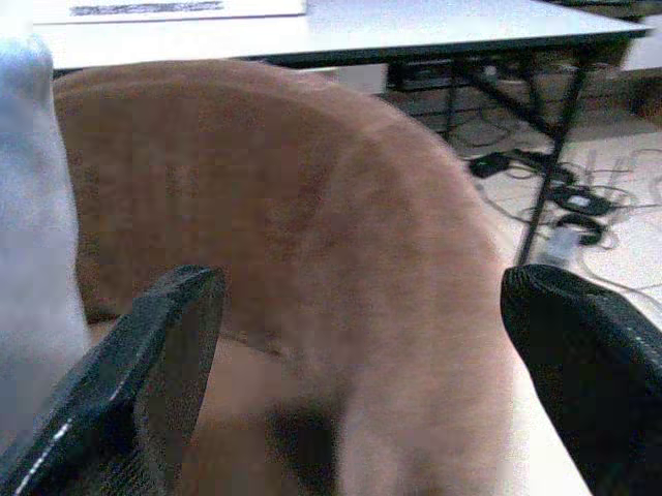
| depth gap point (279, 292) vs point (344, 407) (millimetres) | 131 |
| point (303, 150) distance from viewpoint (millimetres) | 495 |
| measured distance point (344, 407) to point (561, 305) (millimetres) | 357 |
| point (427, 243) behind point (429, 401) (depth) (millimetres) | 56 |
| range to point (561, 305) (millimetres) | 78 |
